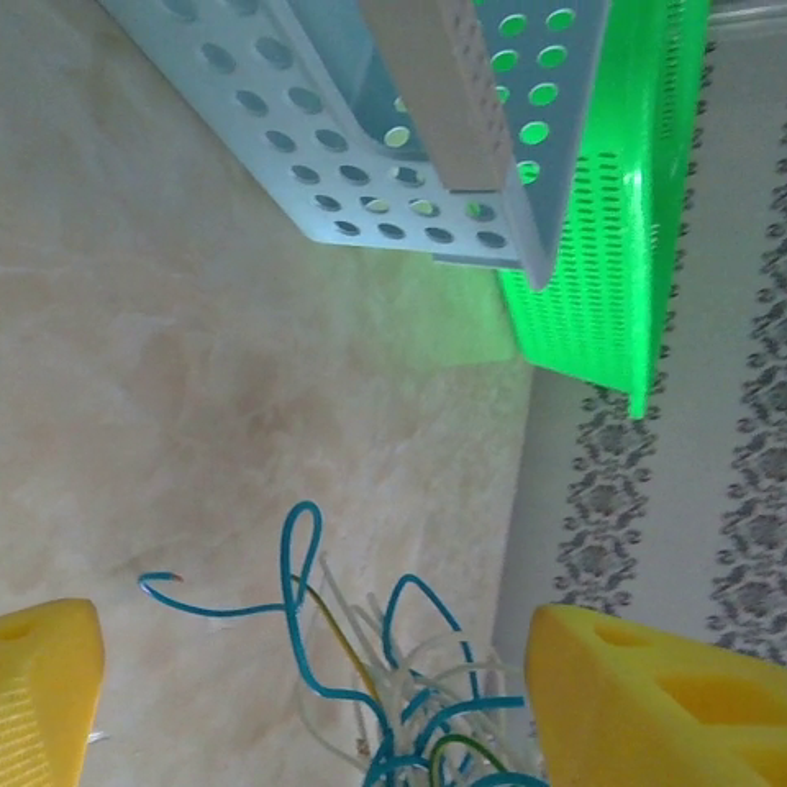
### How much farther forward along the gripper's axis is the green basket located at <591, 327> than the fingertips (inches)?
Something like 12.7 inches.

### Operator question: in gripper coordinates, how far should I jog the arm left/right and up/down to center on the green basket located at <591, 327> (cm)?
Move the gripper 17.8 centimetres right and 6.8 centimetres down.

